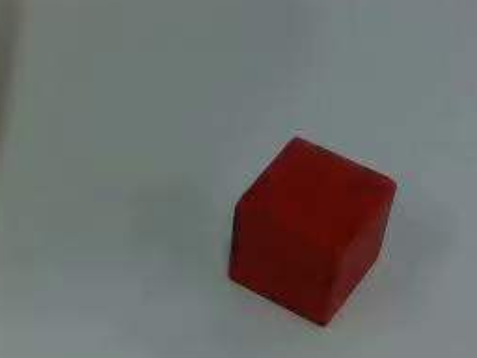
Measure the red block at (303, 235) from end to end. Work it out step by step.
Actual span: about 6.7 cm
Edges: (272, 300), (343, 157)
Span in the image = sqrt((343 - 272)^2 + (300 - 157)^2) = 160 px
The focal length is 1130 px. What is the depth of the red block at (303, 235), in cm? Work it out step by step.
Distance = focal length * actual span / span in the image = 1130 * 6.7 / 160 = 47.3 cm
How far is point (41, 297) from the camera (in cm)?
50.2
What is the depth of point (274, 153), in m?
0.556
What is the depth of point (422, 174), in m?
0.542
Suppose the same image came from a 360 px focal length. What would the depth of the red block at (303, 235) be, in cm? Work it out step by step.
Distance = focal length * actual span / span in the image = 360 * 6.7 / 160 = 15.1 cm
